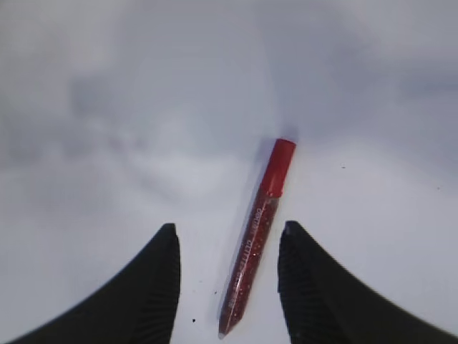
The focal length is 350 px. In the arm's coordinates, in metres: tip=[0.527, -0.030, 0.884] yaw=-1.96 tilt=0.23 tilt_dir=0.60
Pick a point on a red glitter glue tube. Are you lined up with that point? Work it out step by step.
Red glitter glue tube: pixel (269, 193)
Where the gripper would land: (253, 155)
Gap right in the image ~ 0.011 m
Gap up in the image ~ -0.018 m
Image right, in the arm's axes = (cos(yaw), sin(yaw)) = (cos(-1.96), sin(-1.96)) = (-0.379, -0.925)
Image up, in the arm's axes = (-sin(yaw), cos(yaw)) = (0.925, -0.379)
Move = gap right * image right + gap up * image up = 0.011 * (-0.379, -0.925) + (-0.018) * (0.925, -0.379) = (-0.021, -0.003) m
Goal = tip + move = (0.527, -0.030) + (-0.021, -0.003) = (0.506, -0.033) m
Distance to move = sqrt((-0.021)**2 + (-0.003)**2) = 0.021 m
Lined up (within 0.02 m)? 0.021 >= 0.02, so no
